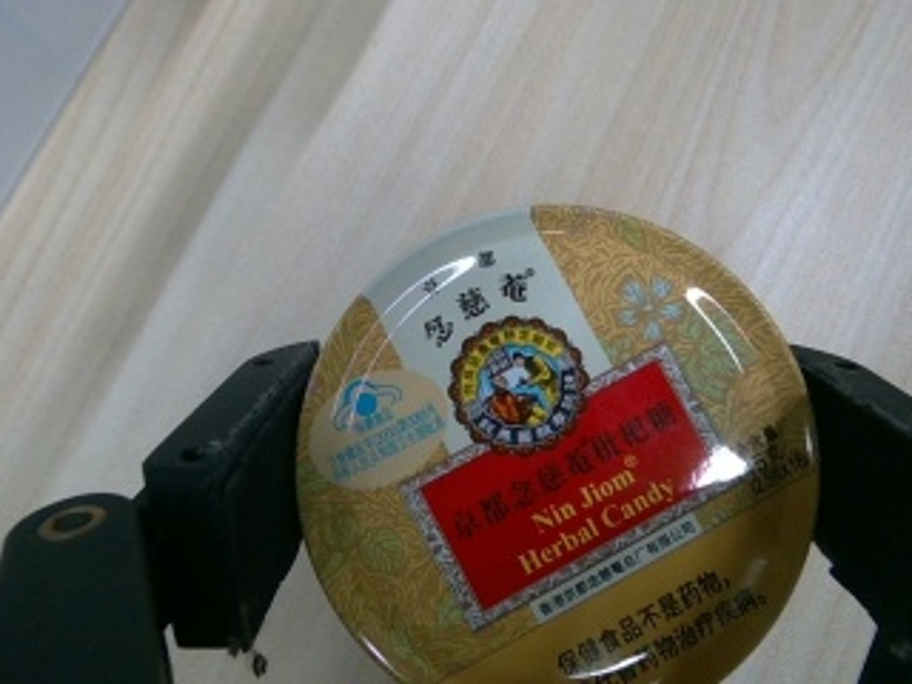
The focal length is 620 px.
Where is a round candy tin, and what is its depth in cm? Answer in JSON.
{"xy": [560, 460], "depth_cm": 7.6}
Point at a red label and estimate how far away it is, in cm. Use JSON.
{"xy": [534, 508], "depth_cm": 7.5}
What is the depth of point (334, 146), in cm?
15.6
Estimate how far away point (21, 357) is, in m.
0.148
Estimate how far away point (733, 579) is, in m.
0.075
